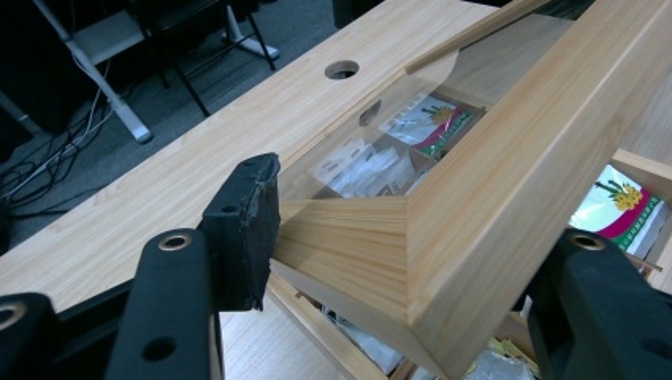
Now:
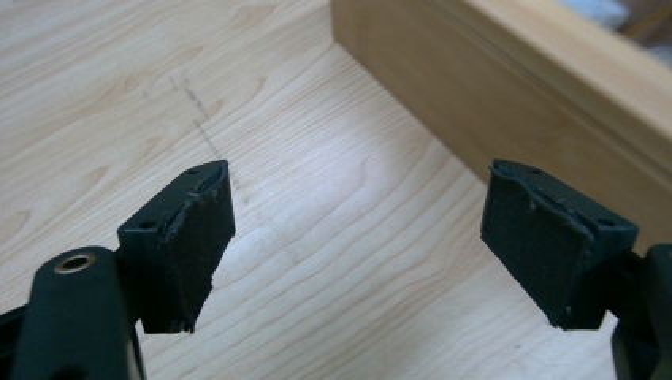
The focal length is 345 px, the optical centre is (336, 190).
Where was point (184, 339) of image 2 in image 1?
out of view
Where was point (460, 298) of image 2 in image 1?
out of view
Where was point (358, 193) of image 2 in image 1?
out of view
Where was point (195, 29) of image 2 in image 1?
hidden
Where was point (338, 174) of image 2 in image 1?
out of view
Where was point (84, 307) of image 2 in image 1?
on the gripper
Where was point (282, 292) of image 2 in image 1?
out of view
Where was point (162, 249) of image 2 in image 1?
on the gripper
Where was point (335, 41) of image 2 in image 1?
hidden
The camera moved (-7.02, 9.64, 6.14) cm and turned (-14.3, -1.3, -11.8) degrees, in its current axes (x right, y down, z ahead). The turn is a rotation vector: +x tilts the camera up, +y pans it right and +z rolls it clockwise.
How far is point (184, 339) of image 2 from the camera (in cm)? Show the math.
Match in image 1: out of view, so can't triangulate
Depth by eye: about 16.6 cm
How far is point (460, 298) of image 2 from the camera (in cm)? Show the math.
Match in image 1: out of view, so can't triangulate
Depth by eye: about 16.5 cm
